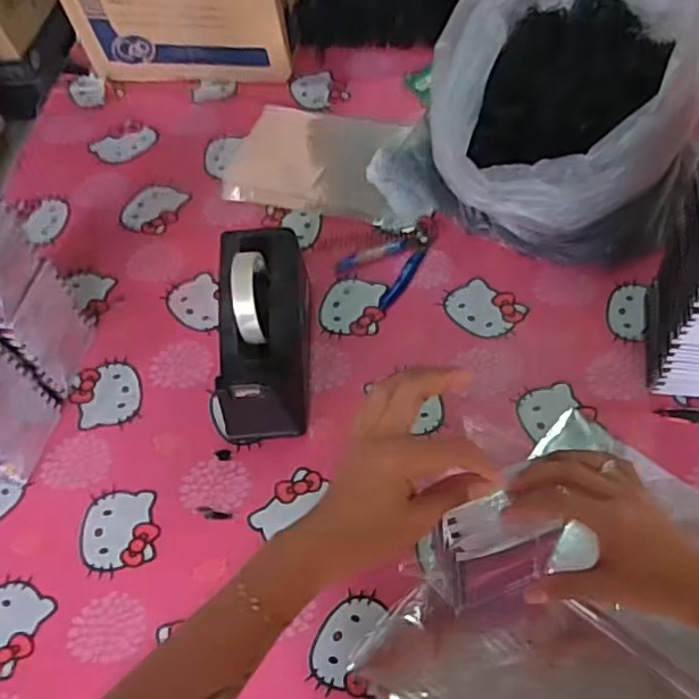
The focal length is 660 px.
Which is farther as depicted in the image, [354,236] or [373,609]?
[354,236]

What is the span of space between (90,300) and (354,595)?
18.76 inches

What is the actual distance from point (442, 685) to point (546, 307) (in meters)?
0.418

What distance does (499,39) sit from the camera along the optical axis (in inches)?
32.06

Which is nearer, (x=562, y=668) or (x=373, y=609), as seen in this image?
(x=562, y=668)

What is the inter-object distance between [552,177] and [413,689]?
0.502 m

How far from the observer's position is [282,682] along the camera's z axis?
21.25 inches

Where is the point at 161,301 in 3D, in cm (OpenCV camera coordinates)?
(-21.0, -5.0, 81.6)

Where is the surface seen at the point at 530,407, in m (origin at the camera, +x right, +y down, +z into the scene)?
(0.188, 0.060, 0.661)

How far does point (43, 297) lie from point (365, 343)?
1.052 feet

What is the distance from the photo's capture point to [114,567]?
2.061 feet

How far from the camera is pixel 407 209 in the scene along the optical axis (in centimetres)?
87.0

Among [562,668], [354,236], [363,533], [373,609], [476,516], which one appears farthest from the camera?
[354,236]

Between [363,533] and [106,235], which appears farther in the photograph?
[106,235]

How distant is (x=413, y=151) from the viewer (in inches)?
33.10

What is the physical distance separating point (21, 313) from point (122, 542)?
0.238m

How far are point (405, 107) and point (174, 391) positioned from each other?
606 mm

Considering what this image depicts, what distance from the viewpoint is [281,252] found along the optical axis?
70.4cm

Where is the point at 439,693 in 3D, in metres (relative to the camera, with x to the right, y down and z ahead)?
(0.075, 0.288, 0.515)

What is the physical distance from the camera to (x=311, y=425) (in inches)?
26.76

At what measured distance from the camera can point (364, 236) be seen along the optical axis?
0.832 meters

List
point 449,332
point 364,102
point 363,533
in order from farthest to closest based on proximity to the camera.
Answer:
1. point 364,102
2. point 449,332
3. point 363,533

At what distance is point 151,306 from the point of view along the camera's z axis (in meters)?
0.814
